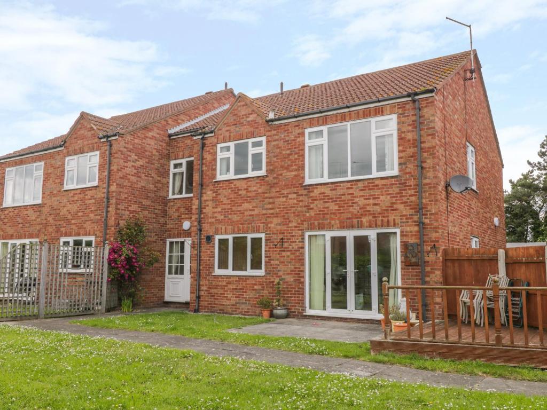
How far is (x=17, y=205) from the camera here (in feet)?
61.4

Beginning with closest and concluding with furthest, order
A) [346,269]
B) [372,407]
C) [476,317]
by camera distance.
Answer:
[372,407] → [476,317] → [346,269]

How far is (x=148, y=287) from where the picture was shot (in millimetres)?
15906

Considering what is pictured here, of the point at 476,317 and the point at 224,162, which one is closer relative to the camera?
the point at 476,317

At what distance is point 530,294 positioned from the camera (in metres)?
8.99

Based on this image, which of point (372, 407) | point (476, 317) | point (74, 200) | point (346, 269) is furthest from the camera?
point (74, 200)

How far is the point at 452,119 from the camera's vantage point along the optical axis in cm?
1230

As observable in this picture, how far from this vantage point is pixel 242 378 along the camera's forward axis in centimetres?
586

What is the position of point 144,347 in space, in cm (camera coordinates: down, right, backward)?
(252, -227, -795)

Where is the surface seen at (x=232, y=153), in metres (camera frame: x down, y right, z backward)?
(-1.61, -1.29, -14.09)

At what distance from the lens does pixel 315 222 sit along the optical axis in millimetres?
12117

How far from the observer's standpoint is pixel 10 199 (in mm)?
19266

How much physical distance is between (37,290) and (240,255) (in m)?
5.82

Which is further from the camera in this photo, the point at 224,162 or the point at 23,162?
the point at 23,162

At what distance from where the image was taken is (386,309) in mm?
7652

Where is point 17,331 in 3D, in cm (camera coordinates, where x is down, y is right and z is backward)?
(284, -573, -1009)

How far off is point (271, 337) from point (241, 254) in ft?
15.1

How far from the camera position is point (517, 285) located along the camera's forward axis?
380 inches

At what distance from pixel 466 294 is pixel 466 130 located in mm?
5698

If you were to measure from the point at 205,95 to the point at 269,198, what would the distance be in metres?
11.0

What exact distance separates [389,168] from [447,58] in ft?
17.5

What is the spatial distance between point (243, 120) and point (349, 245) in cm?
518

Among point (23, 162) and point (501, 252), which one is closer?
point (501, 252)
